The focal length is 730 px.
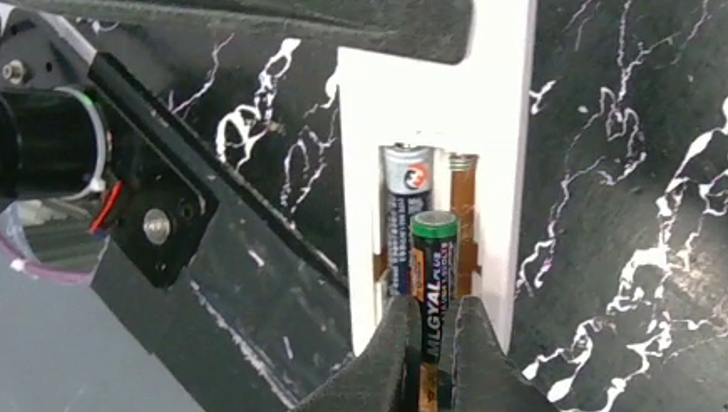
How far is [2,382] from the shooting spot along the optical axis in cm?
55.7

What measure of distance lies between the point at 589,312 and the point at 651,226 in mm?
45

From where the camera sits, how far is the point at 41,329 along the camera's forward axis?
52.2 centimetres

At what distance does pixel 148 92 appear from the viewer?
43.8 centimetres

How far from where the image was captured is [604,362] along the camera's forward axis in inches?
11.53

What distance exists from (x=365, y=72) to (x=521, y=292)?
0.20 metres

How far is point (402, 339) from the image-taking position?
114 millimetres

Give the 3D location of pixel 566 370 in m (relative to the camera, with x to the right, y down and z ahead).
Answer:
(0.088, 0.071, 0.303)

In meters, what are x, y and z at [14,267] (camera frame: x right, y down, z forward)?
(-0.229, 0.041, 0.521)

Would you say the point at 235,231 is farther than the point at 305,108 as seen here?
Yes

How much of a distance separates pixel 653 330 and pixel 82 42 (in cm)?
36.9

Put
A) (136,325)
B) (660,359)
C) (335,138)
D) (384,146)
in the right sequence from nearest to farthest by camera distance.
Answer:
(384,146) → (660,359) → (335,138) → (136,325)

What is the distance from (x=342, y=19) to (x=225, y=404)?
339mm

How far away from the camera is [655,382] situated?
28.1 centimetres

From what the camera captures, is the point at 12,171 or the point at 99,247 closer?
the point at 12,171

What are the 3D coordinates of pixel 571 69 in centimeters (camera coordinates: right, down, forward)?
(8.5, -5.6, 29.1)

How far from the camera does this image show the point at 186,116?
0.42m

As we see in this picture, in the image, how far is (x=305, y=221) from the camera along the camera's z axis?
0.38 metres

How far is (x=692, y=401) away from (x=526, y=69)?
0.20 metres

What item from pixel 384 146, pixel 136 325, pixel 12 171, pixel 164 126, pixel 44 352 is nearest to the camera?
pixel 384 146

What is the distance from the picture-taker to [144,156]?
43.4 centimetres

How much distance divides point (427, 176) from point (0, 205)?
1.052 ft

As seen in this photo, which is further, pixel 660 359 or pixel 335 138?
pixel 335 138
